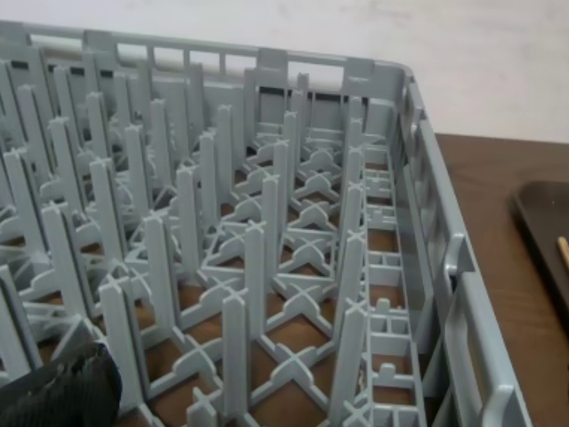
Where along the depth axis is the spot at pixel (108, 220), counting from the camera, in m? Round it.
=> The distance between the lens and the spot at pixel (108, 220) is 0.34 metres.
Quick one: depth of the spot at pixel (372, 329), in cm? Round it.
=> The distance between the lens and the spot at pixel (372, 329) is 31 centimetres.
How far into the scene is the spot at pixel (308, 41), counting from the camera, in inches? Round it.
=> In this image, the depth of the spot at pixel (308, 41) is roughly 22 inches.
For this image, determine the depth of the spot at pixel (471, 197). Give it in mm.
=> The spot at pixel (471, 197) appears at a camera distance of 475 millimetres.
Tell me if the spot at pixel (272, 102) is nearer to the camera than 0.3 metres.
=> No
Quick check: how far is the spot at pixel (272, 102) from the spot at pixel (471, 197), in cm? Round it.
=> The spot at pixel (471, 197) lies at a distance from the spot at pixel (272, 102) of about 24 centimetres.
